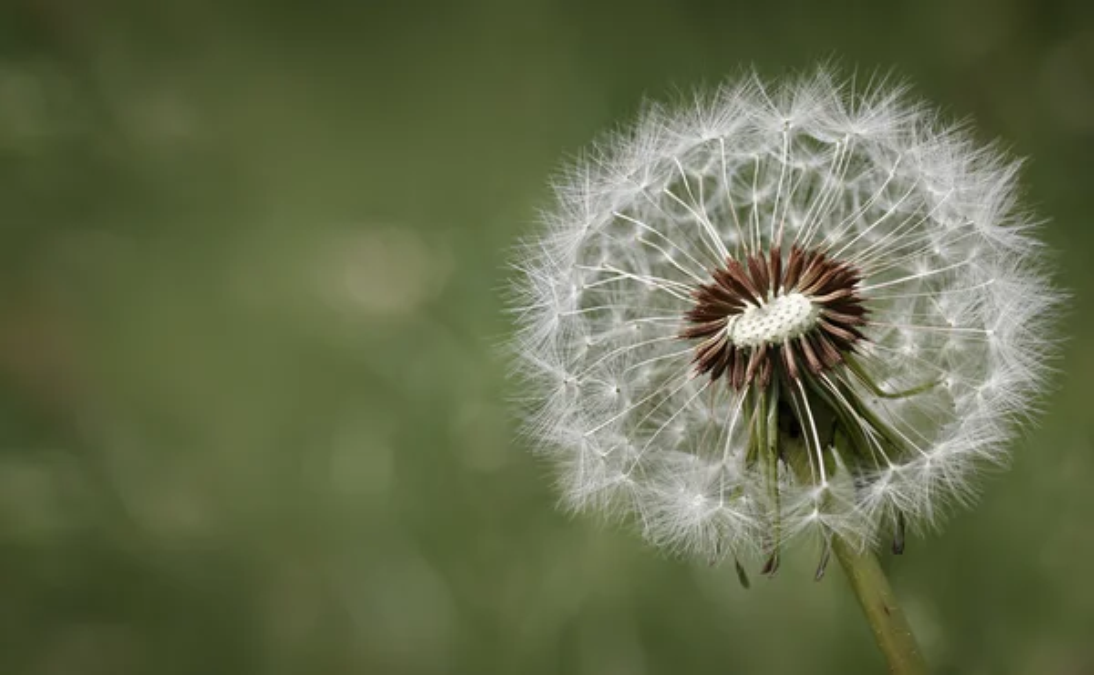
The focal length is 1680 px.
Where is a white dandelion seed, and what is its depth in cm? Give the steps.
Location: (783, 318)
Endpoints: (516, 373), (1042, 267)
Size in pixels = sqrt((1042 - 516)^2 + (373 - 267)^2) = 537 px
Actual size ≈ 4.4 cm
Depth = focal length * actual size / size in pixels = 1680 * 4.4 / 537 = 13.8 cm
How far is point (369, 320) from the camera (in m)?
0.185
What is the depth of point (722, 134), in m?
0.143
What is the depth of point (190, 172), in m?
0.189
